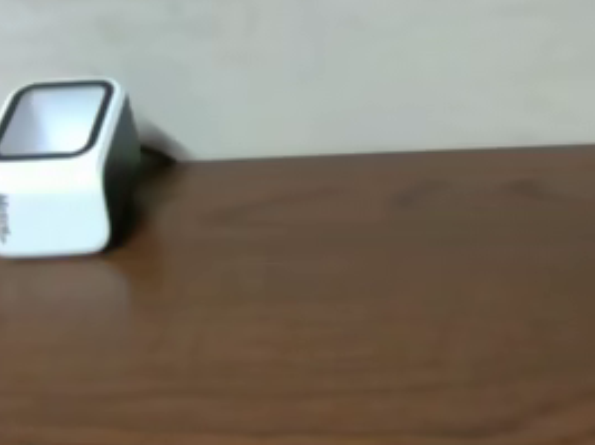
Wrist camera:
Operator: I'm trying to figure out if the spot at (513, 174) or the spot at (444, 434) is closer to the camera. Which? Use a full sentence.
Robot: Of the spot at (513, 174) and the spot at (444, 434), nearest the camera position is the spot at (444, 434).
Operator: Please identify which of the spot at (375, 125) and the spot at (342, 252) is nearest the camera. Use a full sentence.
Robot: Of the spot at (375, 125) and the spot at (342, 252), the camera is closer to the spot at (342, 252).
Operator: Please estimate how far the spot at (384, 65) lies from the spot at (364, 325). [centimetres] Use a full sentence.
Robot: The distance separating the spot at (384, 65) and the spot at (364, 325) is roughly 25.3 centimetres.
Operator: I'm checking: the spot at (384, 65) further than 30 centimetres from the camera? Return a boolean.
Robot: True
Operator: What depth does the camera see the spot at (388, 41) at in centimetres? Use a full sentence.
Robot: The estimated depth of the spot at (388, 41) from the camera is 56.1 centimetres.
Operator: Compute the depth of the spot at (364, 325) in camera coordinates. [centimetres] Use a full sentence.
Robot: Relative to the camera, the spot at (364, 325) sits at a depth of 39.6 centimetres.
